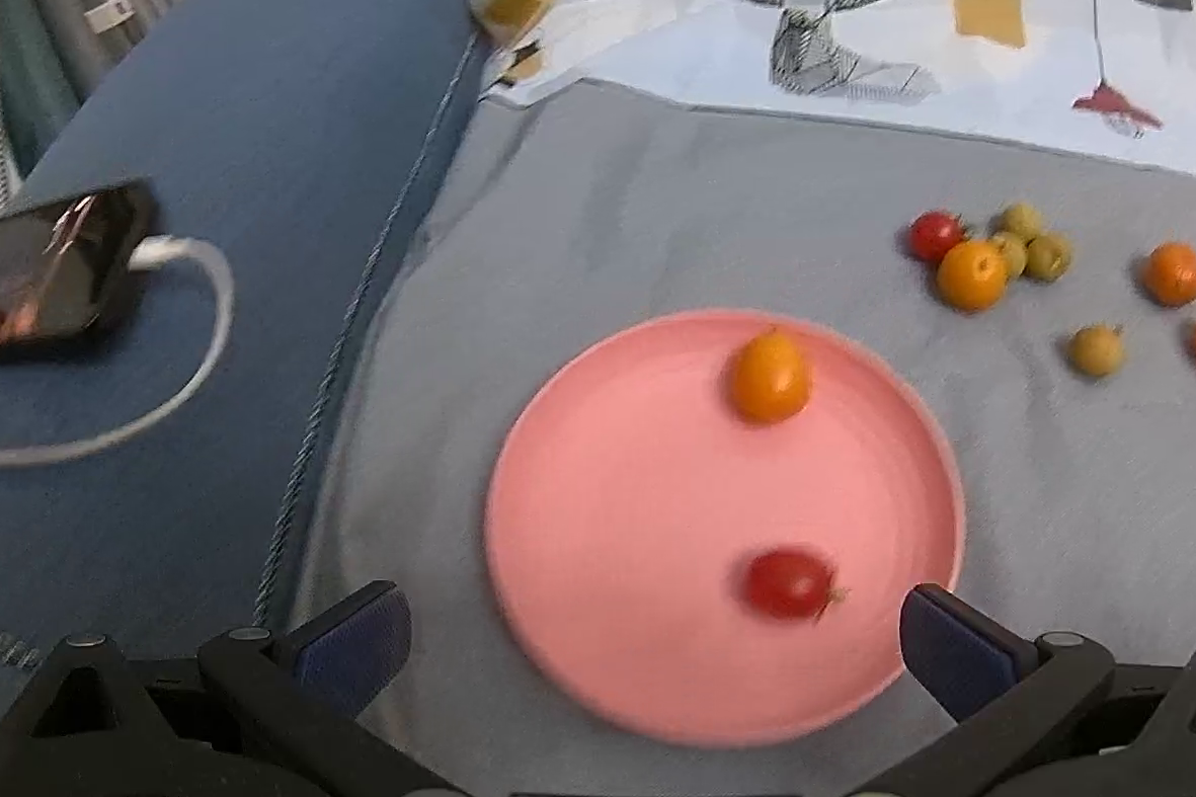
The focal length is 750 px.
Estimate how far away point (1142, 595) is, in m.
0.286
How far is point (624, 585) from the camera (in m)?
0.305
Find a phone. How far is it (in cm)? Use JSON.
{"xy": [42, 281], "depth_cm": 20.6}
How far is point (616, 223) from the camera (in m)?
0.423
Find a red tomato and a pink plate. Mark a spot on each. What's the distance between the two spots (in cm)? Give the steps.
Red tomato: pixel (790, 582), depth ≈ 28.3 cm
Pink plate: pixel (632, 496), depth ≈ 32.8 cm
Offset in the image plane ≈ 6.9 cm
Depth offset = 32.8 - 28.3 = 4.5 cm
Total distance = √(offset in the image plane² + depth offset²) = √(6.9² + 4.5²) = 8.2 cm
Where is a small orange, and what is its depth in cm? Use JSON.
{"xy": [970, 276], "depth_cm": 37.0}
